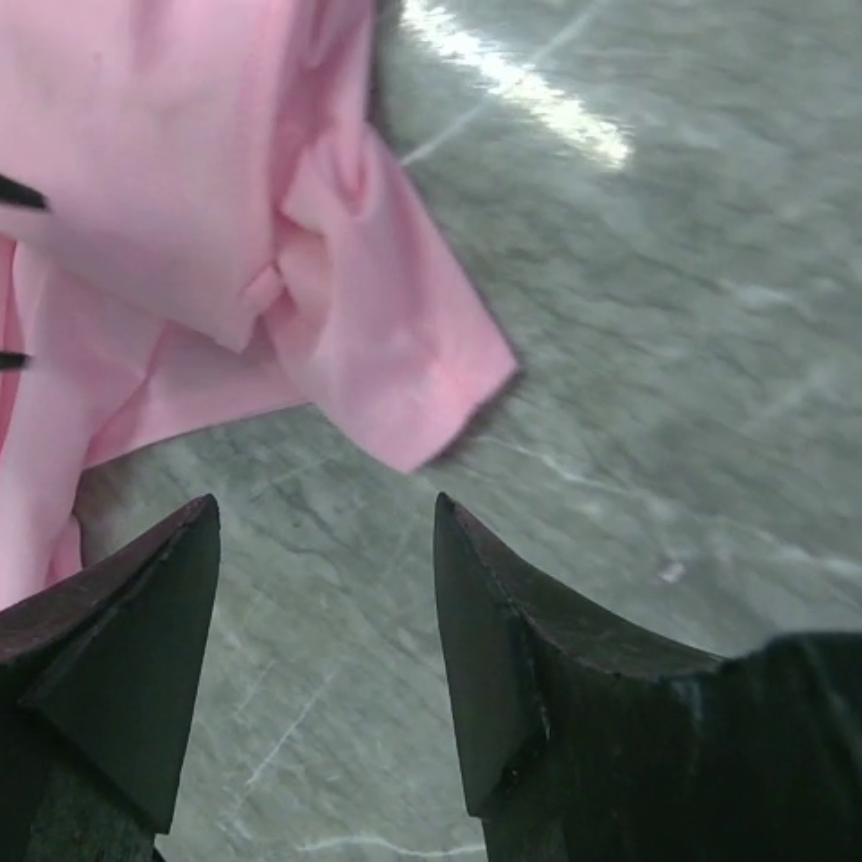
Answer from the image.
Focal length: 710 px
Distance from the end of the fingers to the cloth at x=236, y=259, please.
13.2cm.
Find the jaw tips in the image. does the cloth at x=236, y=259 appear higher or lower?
Higher.
